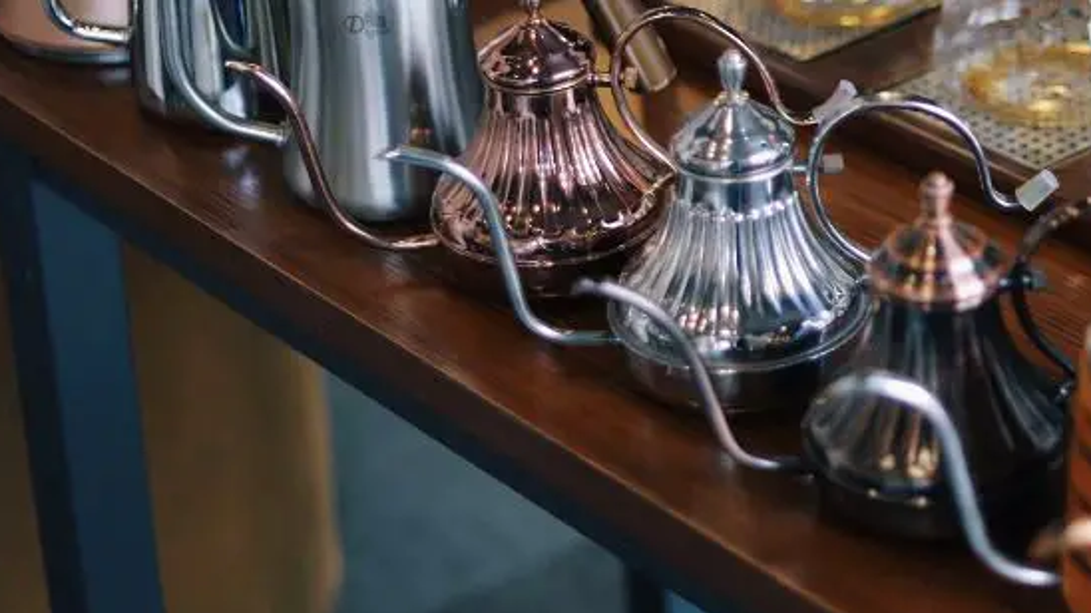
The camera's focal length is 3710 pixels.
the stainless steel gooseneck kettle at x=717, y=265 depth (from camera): 1.59 metres
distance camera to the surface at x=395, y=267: 1.78 metres
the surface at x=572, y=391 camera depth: 1.66 metres
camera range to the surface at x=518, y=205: 1.70 metres
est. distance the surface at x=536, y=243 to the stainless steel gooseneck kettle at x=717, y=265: 0.14 metres
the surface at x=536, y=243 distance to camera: 1.70 metres
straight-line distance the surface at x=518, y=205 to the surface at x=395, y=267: 0.11 metres
